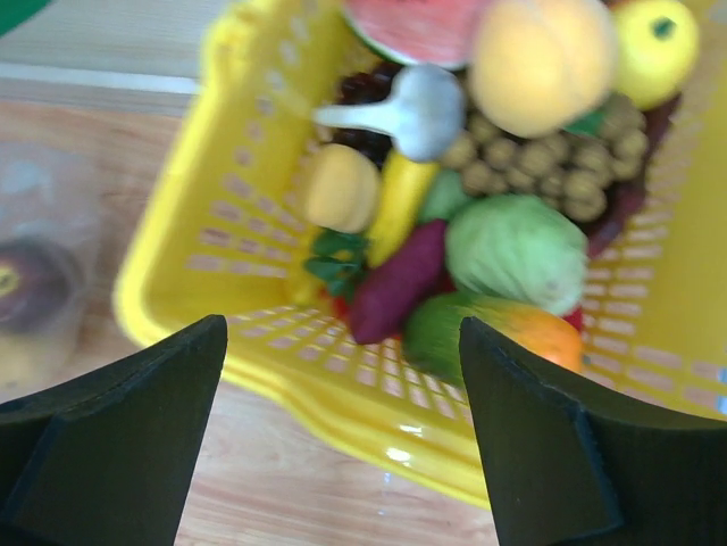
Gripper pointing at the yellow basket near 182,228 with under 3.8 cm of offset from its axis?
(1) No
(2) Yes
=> 1
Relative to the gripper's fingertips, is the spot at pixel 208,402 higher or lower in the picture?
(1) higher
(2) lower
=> 2
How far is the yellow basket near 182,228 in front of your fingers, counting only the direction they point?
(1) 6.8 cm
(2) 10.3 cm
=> 1
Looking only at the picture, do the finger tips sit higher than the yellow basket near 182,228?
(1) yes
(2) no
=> 2
